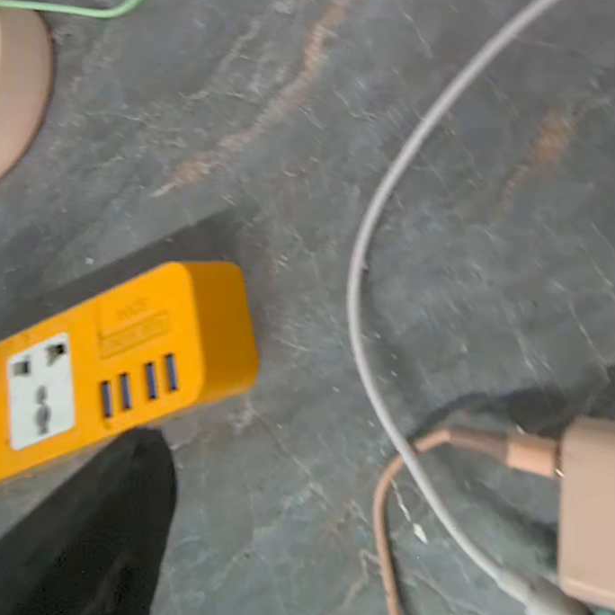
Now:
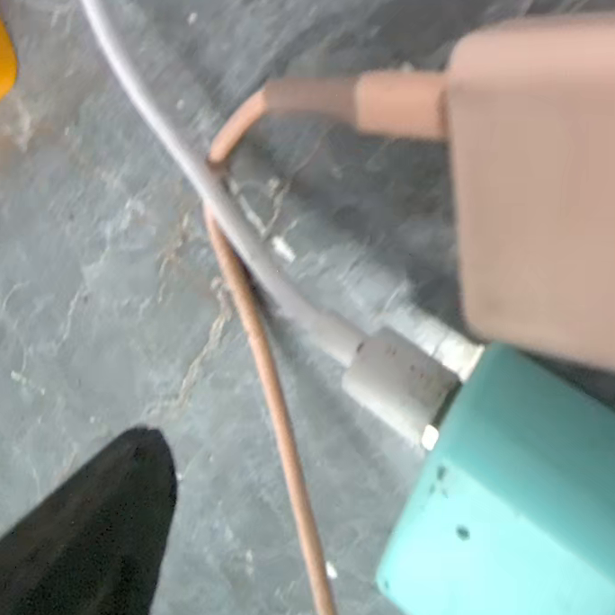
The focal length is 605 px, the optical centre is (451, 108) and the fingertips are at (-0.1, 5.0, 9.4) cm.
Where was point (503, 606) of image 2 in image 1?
out of view
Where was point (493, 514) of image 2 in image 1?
out of view
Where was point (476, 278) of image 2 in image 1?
[567, 555]
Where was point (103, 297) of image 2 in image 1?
[264, 555]
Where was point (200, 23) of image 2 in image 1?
[396, 378]
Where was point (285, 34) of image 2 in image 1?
[450, 396]
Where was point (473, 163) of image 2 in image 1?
[571, 492]
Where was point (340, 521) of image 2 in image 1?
out of view
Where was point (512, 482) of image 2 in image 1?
out of view
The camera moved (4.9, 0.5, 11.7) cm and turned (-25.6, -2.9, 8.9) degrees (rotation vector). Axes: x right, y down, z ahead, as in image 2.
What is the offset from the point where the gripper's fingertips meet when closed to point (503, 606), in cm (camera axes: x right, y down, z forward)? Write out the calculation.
Match in image 1: out of view, so can't triangulate
Depth by eye ~ 8.7 cm
Right of the camera ~ 0.8 cm
Down from the camera ~ 6.7 cm
Offset = (right, down, depth) - fingertips = (0.8, 6.7, 8.7) - (-0.1, 5.0, 9.4) = (0.9, 1.7, -0.7) cm
If I closed now, would that point be between the fingertips? maybe
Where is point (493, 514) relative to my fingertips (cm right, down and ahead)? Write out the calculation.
Match in image 1: out of view, so can't triangulate
Depth by eye ~ 8.7 cm
Right of the camera ~ 0.6 cm
Down from the camera ~ 5.5 cm
Offset = (right, down, depth) - fingertips = (0.6, 5.5, 8.7) - (-0.1, 5.0, 9.4) = (0.7, 0.5, -0.7) cm
If I closed now, would that point be between the fingertips? yes
